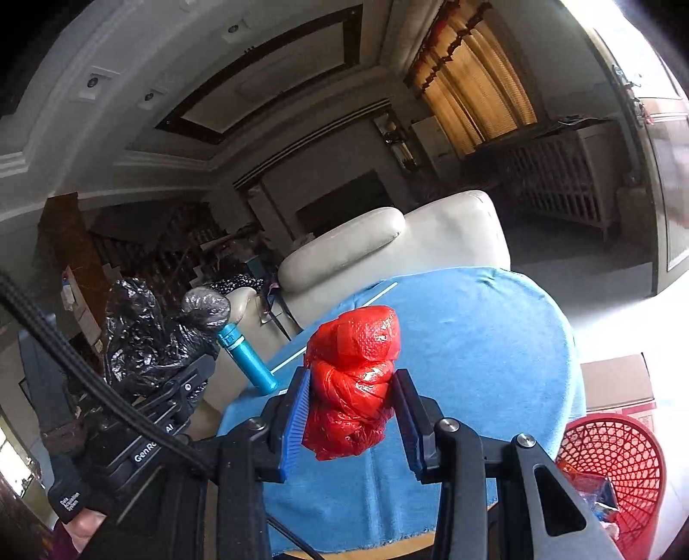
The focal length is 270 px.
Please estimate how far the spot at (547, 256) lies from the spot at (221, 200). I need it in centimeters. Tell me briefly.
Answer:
The distance separating the spot at (547, 256) and the spot at (221, 200) is roughly 518.8 cm.
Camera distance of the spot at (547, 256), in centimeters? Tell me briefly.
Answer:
The spot at (547, 256) has a depth from the camera of 148.2 cm.
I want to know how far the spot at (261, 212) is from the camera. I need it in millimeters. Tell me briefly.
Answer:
From the viewpoint of this photo, the spot at (261, 212) is 4568 mm away.
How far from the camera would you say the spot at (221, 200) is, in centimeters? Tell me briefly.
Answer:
The camera is separated from the spot at (221, 200) by 446.2 cm.
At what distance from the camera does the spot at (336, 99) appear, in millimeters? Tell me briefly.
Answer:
From where the picture was taken, the spot at (336, 99) is about 3518 mm away.
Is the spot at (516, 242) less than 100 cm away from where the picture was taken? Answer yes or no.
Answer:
no
